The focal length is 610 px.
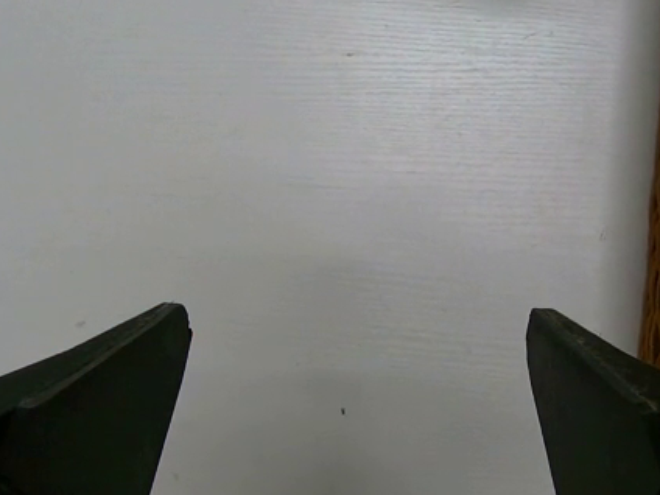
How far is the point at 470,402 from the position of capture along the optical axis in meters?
0.341

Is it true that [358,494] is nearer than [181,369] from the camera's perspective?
No

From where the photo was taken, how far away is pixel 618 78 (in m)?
0.323

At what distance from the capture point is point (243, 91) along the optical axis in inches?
13.63

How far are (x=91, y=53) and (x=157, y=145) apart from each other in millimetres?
64

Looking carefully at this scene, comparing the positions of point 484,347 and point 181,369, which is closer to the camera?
point 181,369

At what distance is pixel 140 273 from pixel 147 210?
3.6cm

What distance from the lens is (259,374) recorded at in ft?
1.161

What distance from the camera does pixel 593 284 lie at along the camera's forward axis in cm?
33.0

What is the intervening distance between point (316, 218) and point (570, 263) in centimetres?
14.4

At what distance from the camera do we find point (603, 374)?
0.315 ft

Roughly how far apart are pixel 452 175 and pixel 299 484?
0.198 metres

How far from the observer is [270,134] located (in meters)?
0.346

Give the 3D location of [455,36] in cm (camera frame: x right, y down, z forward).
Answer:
(6.9, -11.6, 33.2)

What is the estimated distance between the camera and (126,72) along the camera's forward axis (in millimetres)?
353

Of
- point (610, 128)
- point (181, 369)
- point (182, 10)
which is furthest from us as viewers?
point (182, 10)

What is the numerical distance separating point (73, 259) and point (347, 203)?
0.162 meters

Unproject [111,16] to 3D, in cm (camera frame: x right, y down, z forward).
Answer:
(-12.2, -13.0, 35.3)

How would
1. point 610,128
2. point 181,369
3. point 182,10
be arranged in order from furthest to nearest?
point 182,10
point 610,128
point 181,369

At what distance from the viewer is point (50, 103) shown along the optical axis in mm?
360

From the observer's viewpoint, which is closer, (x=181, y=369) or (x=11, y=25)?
(x=181, y=369)

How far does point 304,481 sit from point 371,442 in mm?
46

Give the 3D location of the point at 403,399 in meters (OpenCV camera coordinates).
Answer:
(0.042, 0.086, 0.345)
